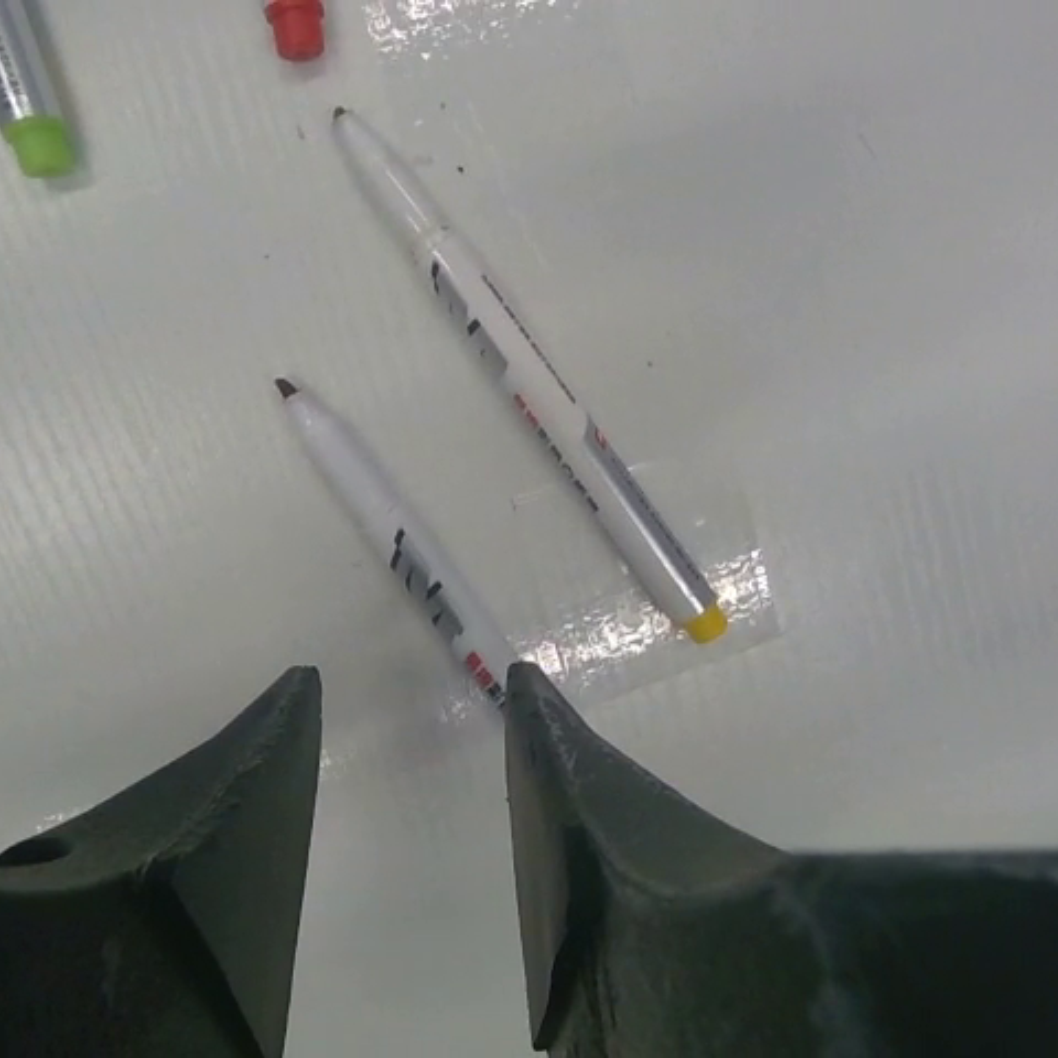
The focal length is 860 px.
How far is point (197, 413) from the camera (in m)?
0.17
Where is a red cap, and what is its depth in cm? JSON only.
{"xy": [300, 34], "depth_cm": 15.4}
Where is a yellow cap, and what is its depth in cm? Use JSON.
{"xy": [710, 622], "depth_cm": 18.3}
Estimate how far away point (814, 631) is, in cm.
19.5
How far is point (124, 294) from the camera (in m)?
0.16
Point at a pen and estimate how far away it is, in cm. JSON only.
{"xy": [598, 474], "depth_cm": 17.3}
